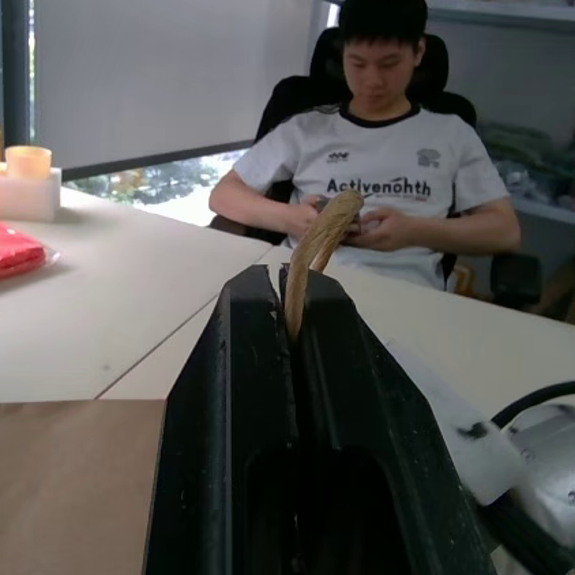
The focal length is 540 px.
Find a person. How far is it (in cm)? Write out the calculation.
Pixel: (383, 166)
Endpoints: (321, 106), (518, 246)
Span in pixels = sqrt((518 - 321)^2 + (246 - 106)^2) = 242 px
True span: about 46.8 cm
Depth = focal length * true span / span in pixels = 540 * 46.8 / 242 = 104.4 cm
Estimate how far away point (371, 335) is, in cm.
7.3
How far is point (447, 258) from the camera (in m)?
1.061
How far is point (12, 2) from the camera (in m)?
0.963
